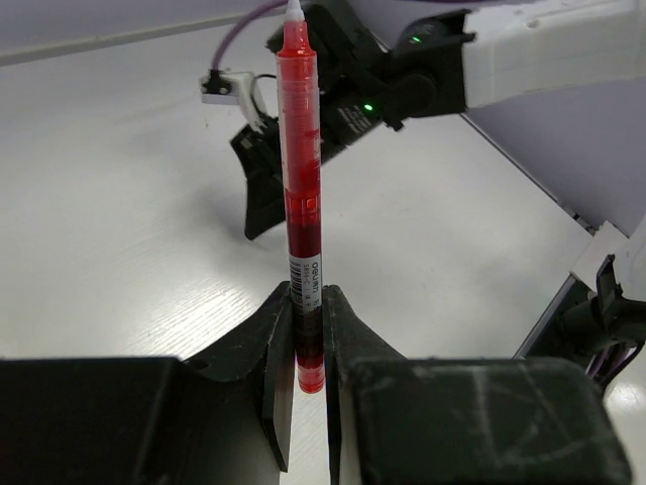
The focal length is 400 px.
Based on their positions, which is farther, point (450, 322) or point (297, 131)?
point (450, 322)

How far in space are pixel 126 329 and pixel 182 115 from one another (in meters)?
0.311

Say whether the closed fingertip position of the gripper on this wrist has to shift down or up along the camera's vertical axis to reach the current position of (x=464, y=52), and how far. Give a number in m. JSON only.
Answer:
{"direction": "up", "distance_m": 0.158}

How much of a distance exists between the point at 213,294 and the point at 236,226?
9.4cm

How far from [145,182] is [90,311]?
0.169m

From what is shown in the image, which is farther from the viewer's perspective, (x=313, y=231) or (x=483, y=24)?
(x=483, y=24)

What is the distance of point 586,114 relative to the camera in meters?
0.675

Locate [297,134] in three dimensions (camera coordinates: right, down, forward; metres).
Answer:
(-0.007, -0.029, 0.100)

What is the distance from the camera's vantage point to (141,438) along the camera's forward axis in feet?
0.112

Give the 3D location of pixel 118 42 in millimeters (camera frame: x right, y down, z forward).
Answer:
(-311, -307, 585)

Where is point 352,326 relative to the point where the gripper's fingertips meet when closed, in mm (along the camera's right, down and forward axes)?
(13, 3, -51)

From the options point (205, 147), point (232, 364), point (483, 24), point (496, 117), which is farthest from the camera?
point (496, 117)

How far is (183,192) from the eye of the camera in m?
0.483

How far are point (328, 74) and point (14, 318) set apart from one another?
35.6 centimetres

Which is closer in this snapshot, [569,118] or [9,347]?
[9,347]

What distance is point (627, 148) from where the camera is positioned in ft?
2.154

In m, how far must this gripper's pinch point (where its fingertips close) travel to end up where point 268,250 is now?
0.336

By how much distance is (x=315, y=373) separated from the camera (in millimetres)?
136

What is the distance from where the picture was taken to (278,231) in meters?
0.497

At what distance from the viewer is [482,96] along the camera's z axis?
0.993 feet

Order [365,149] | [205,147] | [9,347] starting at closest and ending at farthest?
1. [9,347]
2. [205,147]
3. [365,149]

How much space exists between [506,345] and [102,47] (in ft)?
2.311

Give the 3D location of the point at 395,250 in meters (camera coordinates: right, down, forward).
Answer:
(0.095, 0.002, 0.542)

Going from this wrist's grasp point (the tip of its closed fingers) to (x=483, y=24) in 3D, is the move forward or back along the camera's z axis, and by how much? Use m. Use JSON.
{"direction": "forward", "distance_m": 0.139}

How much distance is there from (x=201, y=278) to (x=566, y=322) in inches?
19.10

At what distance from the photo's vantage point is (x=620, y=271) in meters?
0.443

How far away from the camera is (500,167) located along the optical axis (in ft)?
2.379
